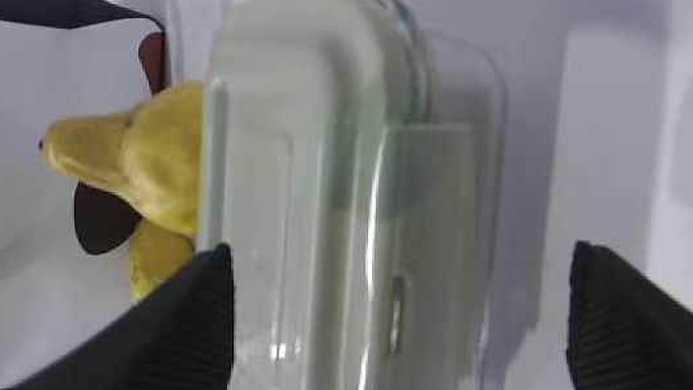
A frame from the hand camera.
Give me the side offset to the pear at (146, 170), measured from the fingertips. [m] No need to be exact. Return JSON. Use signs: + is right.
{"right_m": -0.10}
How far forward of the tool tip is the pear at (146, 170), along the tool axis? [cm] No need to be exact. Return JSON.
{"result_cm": 14}
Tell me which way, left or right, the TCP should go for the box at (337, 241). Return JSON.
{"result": "left"}
